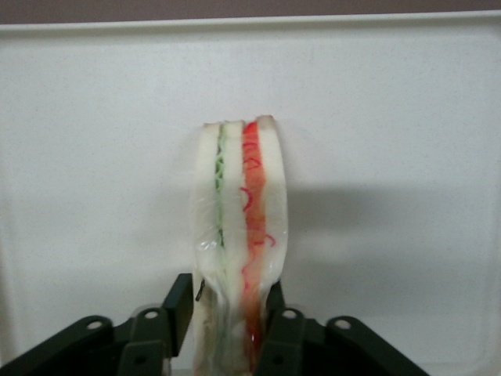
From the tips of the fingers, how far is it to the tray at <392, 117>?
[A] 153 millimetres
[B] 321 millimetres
[A] 153 millimetres
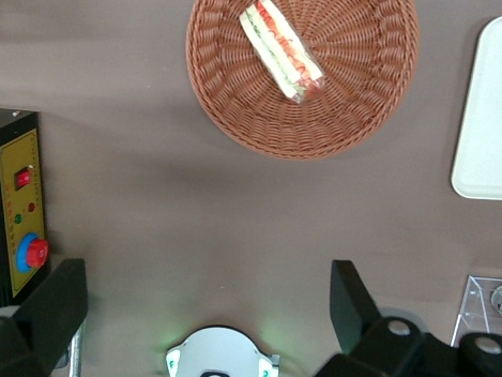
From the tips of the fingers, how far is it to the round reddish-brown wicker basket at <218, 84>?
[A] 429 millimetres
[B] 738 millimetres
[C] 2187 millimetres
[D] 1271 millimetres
[A] 429 millimetres
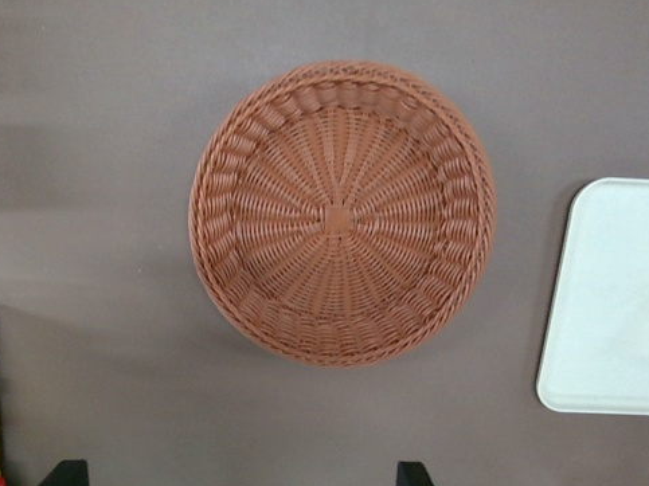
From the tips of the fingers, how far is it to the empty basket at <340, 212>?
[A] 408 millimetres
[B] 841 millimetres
[A] 408 millimetres
